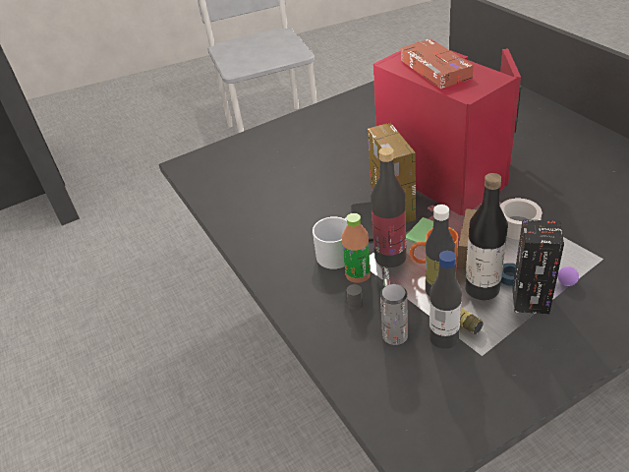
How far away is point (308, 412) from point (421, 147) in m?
0.93

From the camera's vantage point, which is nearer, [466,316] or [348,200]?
[466,316]

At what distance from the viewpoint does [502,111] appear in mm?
1461

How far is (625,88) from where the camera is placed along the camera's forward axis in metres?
1.69

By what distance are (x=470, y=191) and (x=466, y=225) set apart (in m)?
0.14

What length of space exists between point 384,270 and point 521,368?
0.37 meters

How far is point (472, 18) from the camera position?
210.1 cm

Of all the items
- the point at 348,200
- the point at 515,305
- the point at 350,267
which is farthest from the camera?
the point at 348,200

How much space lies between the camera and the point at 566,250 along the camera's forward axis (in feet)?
4.73

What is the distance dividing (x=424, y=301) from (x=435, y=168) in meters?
0.37

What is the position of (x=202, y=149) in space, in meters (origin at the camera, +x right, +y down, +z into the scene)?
(-0.348, -0.268, 1.941)

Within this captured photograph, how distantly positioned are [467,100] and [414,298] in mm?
454

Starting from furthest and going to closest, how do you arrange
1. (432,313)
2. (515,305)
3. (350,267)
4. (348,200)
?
(348,200) > (350,267) > (515,305) > (432,313)

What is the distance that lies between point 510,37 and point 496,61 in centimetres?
11.1

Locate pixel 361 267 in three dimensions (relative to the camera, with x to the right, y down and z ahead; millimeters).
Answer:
(105, 72, 1405)

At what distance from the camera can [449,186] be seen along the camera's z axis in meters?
1.55

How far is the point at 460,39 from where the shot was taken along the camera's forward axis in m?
2.20

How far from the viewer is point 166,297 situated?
243.6cm

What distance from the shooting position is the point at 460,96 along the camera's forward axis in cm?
139.6

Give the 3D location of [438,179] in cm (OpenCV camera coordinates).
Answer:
(31.4, -14.3, 157.3)

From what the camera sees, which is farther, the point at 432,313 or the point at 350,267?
the point at 350,267

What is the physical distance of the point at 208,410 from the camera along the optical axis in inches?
79.64
